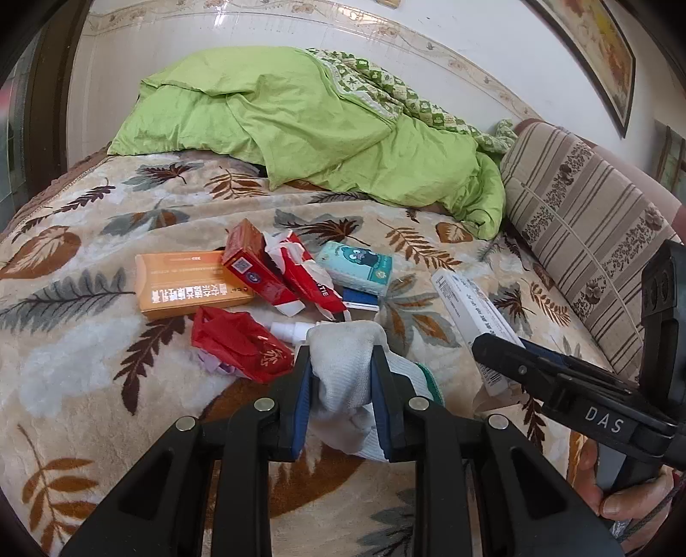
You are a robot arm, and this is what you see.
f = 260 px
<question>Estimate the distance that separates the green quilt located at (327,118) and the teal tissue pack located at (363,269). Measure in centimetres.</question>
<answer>40.9 centimetres</answer>
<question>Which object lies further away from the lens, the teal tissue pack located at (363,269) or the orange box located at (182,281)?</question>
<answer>The teal tissue pack</answer>
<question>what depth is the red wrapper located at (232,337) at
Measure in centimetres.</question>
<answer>16.3 centimetres</answer>
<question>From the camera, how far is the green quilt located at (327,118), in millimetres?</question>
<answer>477 millimetres</answer>
